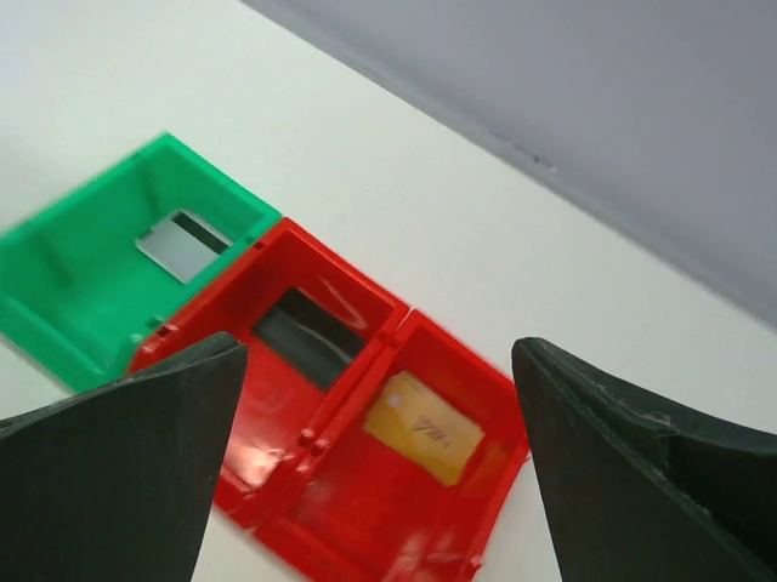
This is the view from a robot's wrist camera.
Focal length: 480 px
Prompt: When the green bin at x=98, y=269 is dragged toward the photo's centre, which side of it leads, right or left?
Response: right

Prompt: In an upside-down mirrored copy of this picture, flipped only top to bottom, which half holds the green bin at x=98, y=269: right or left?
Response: left

